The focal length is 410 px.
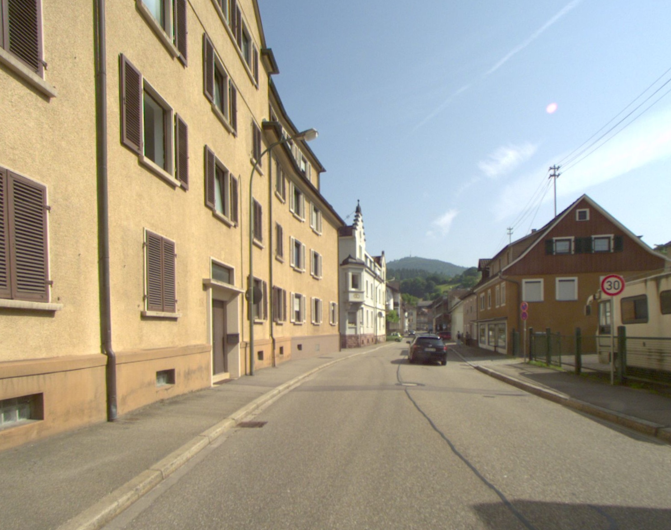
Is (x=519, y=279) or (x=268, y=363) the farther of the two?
(x=519, y=279)

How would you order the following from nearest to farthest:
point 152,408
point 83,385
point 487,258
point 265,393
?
point 83,385 < point 152,408 < point 265,393 < point 487,258

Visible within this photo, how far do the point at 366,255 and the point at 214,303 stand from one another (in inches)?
1375

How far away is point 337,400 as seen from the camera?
9.81 meters

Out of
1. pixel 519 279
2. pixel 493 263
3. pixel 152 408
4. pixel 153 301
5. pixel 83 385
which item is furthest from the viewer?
pixel 493 263

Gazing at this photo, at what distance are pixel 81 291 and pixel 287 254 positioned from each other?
579 inches

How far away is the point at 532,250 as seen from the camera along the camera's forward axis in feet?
86.1

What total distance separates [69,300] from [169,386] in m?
3.24

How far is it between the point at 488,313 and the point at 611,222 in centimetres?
1097

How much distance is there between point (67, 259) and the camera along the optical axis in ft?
19.2

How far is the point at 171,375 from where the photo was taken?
27.1 ft

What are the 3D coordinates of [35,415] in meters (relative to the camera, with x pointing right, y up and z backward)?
(-3.78, -1.87, -4.83)

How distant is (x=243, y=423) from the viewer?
24.0ft

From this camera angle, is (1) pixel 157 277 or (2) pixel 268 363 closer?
(1) pixel 157 277

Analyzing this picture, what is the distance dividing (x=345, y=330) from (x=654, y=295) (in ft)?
94.5

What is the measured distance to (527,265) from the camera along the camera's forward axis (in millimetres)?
26107

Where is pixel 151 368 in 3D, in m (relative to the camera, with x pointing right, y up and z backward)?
(-3.52, -1.97, -7.51)

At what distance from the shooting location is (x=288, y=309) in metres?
20.4

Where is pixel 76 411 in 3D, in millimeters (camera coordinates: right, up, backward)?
(-3708, -2069, -5504)

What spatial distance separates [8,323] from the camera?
186 inches

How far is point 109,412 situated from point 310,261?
61.4ft

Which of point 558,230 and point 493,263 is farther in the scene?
point 493,263

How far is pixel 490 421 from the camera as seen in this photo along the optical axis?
7470 mm
